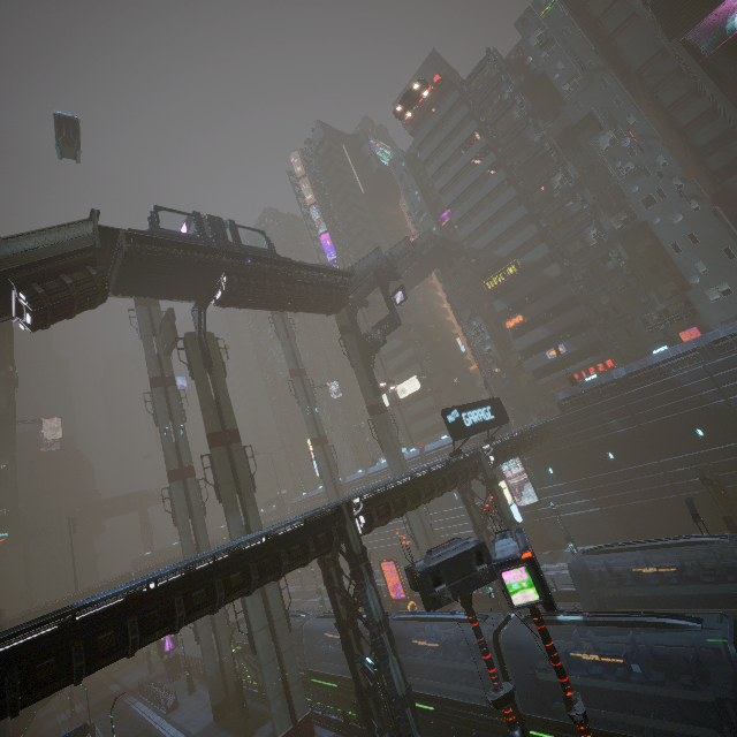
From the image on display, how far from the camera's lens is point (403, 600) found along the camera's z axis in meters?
34.7

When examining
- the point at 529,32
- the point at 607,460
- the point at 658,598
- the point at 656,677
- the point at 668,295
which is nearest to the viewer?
the point at 656,677

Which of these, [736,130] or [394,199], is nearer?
[736,130]

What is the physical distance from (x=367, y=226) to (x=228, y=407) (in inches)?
2150

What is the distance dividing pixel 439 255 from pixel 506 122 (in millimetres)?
19805

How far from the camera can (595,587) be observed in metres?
20.7

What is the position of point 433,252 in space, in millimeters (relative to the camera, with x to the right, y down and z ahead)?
(9110, -16204, 51594)

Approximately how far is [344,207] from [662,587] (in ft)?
238

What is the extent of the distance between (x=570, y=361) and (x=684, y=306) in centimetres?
1209

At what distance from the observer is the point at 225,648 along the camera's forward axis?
29.5 meters

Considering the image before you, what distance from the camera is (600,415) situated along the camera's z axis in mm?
33438

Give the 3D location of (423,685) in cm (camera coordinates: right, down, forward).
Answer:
(302, 1749, 2031)

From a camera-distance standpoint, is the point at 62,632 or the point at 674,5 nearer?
the point at 62,632

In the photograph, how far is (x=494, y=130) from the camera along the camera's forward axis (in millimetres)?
52094

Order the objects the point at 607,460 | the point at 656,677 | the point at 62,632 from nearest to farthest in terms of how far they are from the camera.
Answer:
the point at 62,632
the point at 656,677
the point at 607,460

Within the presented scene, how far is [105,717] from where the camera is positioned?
36562 millimetres

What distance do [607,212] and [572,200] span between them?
4478 millimetres

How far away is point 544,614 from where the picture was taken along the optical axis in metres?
15.3

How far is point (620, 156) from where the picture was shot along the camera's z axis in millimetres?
41812

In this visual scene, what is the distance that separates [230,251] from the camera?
25.4 metres

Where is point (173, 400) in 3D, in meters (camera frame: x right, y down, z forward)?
(-18.67, 3.03, 35.25)

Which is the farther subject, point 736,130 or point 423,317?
point 423,317

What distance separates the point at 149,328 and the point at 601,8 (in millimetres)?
63121
